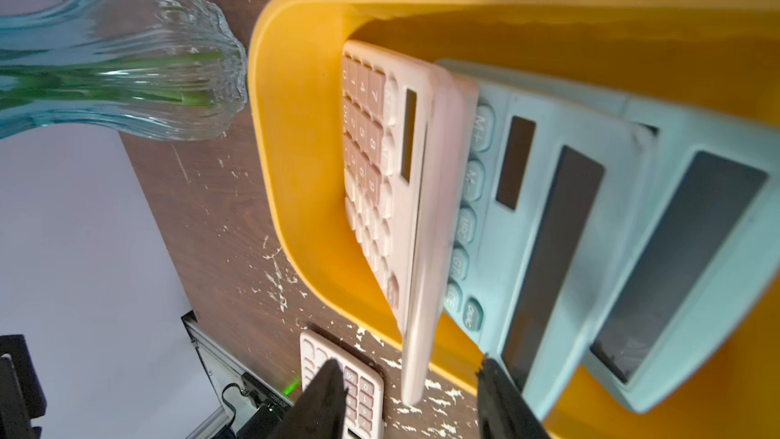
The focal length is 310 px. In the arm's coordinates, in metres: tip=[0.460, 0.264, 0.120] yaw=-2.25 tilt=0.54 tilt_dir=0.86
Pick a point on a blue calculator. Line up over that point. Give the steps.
Blue calculator: at (558, 167)
Where the gripper would land: (475, 271)
Offset right in the image ~ 0.026 m
Offset up in the image ~ 0.054 m
Image right, in the arm's axes = (cos(yaw), sin(yaw)) = (cos(-2.25), sin(-2.25)) = (-0.628, -0.778)
Image up, in the arm's axes = (-sin(yaw), cos(yaw)) = (0.778, -0.628)
Move = offset right * image right + offset up * image up = 0.026 * (-0.628, -0.778) + 0.054 * (0.778, -0.628) = (0.026, -0.054) m
Goal = tip + move = (0.460, 0.264) + (0.026, -0.054) = (0.486, 0.210) m
Distance to move = sqrt(0.026**2 + (-0.054)**2) = 0.060 m
Lined up before moving (within 0.02 m)? 0.060 >= 0.02, so no
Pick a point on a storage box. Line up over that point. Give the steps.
Storage box: at (725, 418)
Where the gripper would land: (475, 271)
Offset right in the image ~ 0.098 m
Offset up in the image ~ -0.031 m
Image right, in the arm's axes = (cos(yaw), sin(yaw)) = (cos(-2.25), sin(-2.25)) = (-0.628, -0.778)
Image up, in the arm's axes = (-sin(yaw), cos(yaw)) = (0.778, -0.628)
Move = offset right * image right + offset up * image up = 0.098 * (-0.628, -0.778) + (-0.031) * (0.778, -0.628) = (-0.086, -0.057) m
Goal = tip + move = (0.460, 0.264) + (-0.086, -0.057) = (0.374, 0.207) m
Distance to move = sqrt((-0.086)**2 + (-0.057)**2) = 0.103 m
Lined up before moving (within 0.02 m)? 0.103 >= 0.02, so no
